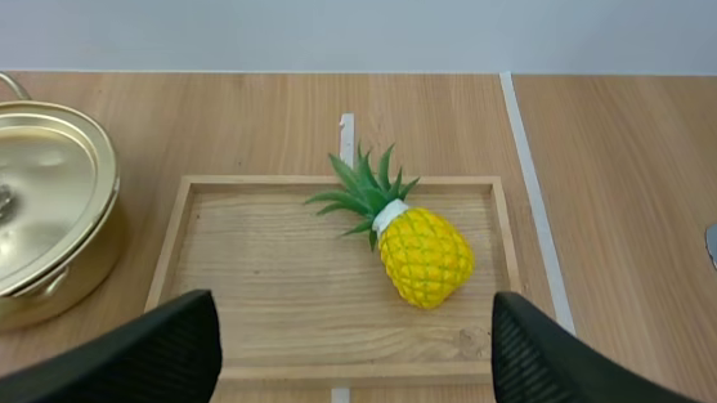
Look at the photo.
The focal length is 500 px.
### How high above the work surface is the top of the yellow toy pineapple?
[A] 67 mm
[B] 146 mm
A

